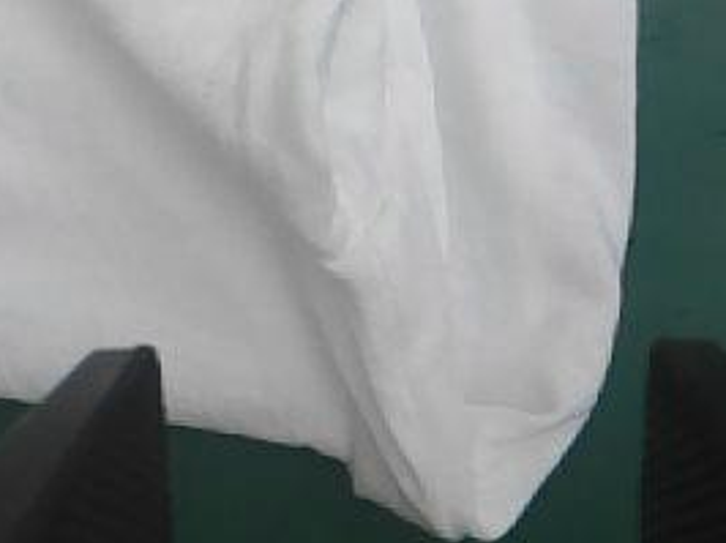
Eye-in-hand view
whats closer to the camera point 140,402 or point 96,58
A: point 96,58
B: point 140,402
-> B
In this image, which is closer: point 356,522 or point 697,454?
A: point 697,454
B: point 356,522
-> A
How far away does point 88,413 sit from the point where this was shot?
A: 106 mm
B: 380 mm
C: 200 mm
-> A
please estimate depth for point 184,77
A: 234 mm
B: 158 mm
-> A
